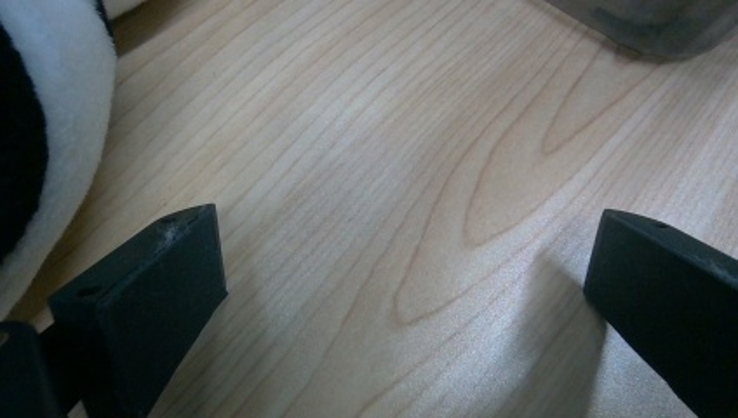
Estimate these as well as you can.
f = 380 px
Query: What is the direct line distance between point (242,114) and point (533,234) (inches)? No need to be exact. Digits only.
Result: 4
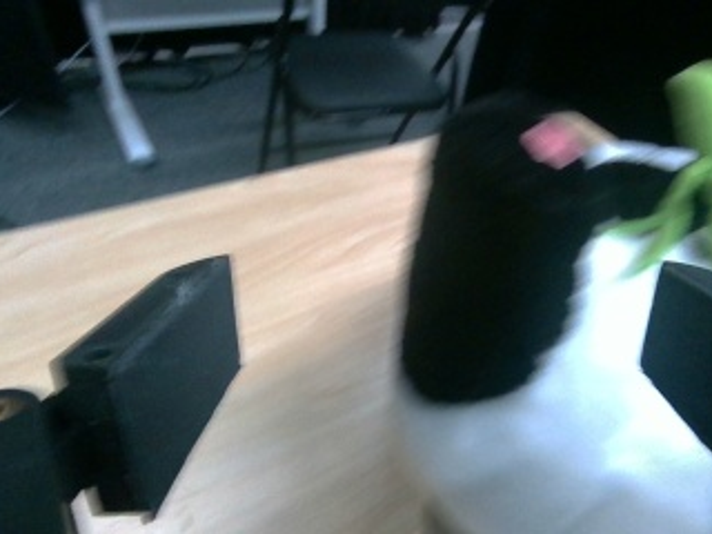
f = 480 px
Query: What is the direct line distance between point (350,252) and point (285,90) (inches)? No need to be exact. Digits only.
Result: 30
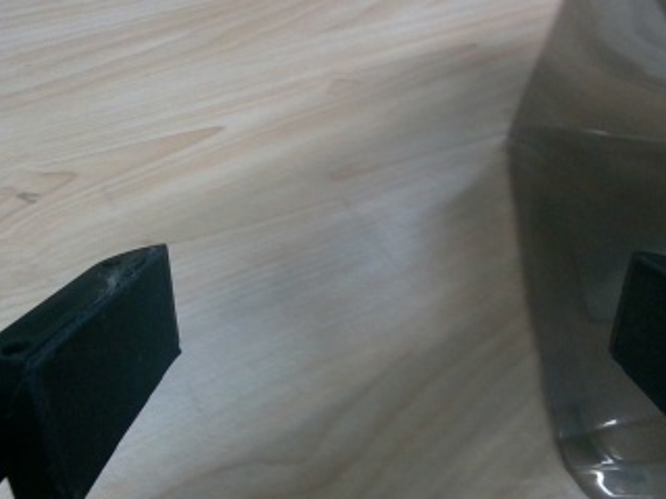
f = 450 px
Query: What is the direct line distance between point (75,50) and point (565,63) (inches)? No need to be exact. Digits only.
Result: 12
